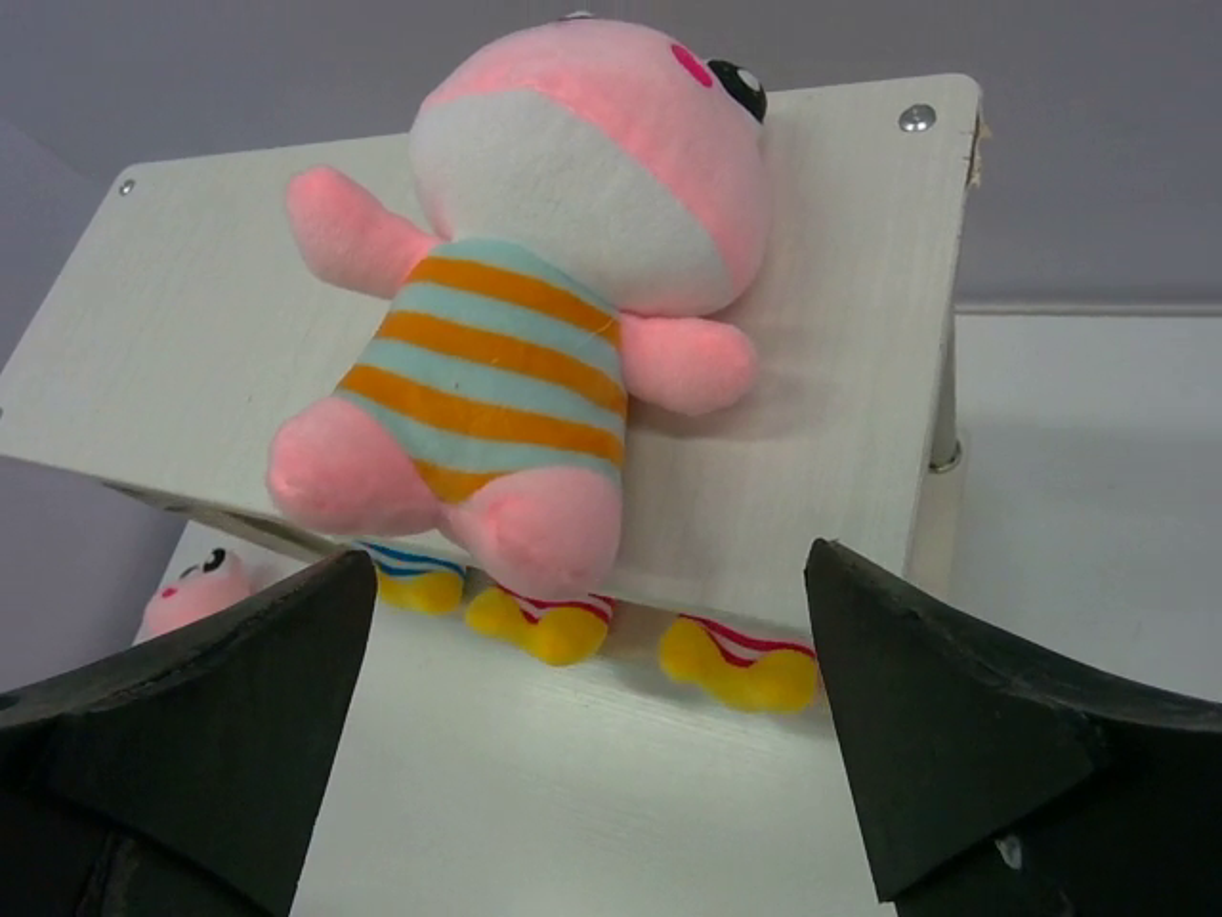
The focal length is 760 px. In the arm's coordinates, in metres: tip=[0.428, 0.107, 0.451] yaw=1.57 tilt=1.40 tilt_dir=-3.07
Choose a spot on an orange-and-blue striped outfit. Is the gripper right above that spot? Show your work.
Orange-and-blue striped outfit: at (535, 325)
Spot straight below the gripper: (698, 654)
Error right in the image ≈ -0.020 m
Error up in the image ≈ 0.073 m
Image right, in the arm's axes = (cos(yaw), sin(yaw)) = (cos(1.57), sin(1.57)) = (0.001, 1.000)
Image up, in the arm's axes = (-sin(yaw), cos(yaw)) = (-1.000, 0.001)
Move = error right × image right + error up × image up = -0.020 × (0.001, 1.000) + 0.073 × (-1.000, 0.001) = (-0.073, -0.020) m
Goal = tip + move = (0.428, 0.107) + (-0.073, -0.020) = (0.355, 0.087) m
Distance to move = √((-0.073)² + (-0.020)²) = 0.076 m
Lined up (within 0.02 m)? 0.076 ≥ 0.02, so no
